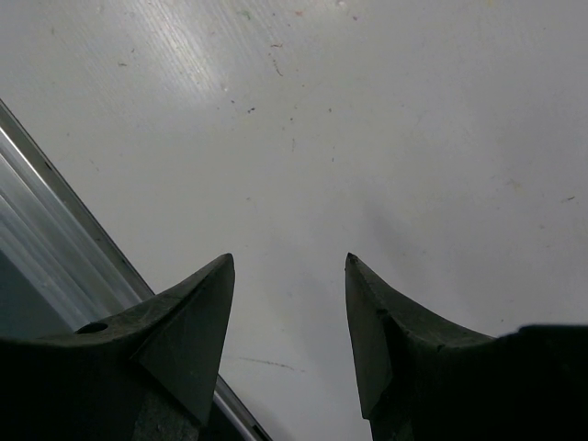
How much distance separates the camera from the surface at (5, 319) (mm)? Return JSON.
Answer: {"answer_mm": 379}
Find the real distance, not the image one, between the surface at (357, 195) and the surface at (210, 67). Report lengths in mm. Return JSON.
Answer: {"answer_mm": 157}
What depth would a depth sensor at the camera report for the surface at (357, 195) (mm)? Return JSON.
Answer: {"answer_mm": 308}
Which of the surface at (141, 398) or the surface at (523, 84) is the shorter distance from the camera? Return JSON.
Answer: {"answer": "surface at (141, 398)"}
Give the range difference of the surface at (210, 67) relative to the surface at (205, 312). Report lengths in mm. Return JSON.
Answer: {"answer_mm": 175}
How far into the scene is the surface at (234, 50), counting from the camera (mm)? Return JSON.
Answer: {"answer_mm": 277}
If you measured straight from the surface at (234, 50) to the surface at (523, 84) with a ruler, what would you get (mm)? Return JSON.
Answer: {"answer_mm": 220}
